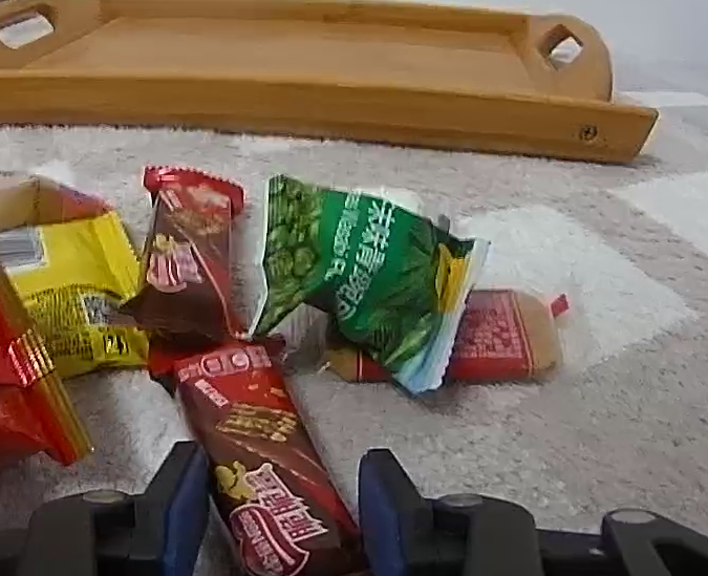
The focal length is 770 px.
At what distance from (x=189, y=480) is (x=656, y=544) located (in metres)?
0.069

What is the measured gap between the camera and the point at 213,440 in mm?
166

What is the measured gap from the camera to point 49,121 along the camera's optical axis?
35.0 centimetres

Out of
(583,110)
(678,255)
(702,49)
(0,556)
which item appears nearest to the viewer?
(0,556)

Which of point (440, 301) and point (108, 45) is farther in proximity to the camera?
point (108, 45)

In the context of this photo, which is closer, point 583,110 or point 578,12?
point 583,110

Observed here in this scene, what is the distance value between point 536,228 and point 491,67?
0.718ft

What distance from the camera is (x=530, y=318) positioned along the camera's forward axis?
0.724 feet

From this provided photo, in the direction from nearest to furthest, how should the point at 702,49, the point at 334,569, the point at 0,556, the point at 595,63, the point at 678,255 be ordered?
1. the point at 0,556
2. the point at 334,569
3. the point at 678,255
4. the point at 595,63
5. the point at 702,49

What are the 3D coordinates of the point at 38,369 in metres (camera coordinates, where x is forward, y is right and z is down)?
(0.161, -0.069, 0.018)

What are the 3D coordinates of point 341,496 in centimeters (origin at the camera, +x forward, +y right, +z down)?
(17.2, -0.2, 4.7)

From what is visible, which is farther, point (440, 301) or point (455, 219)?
point (455, 219)

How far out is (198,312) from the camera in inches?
8.00

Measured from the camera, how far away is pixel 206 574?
15.3 centimetres

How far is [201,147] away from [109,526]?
0.840 ft

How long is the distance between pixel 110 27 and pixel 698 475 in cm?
48.8

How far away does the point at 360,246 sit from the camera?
0.636ft

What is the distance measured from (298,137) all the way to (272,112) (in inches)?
0.65

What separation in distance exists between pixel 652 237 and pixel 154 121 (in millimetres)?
222

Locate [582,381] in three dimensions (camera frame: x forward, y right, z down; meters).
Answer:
(0.210, 0.063, 0.026)

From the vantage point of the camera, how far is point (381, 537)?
11.1 centimetres

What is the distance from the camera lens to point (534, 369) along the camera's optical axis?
0.206 metres

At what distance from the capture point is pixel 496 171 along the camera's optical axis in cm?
32.5
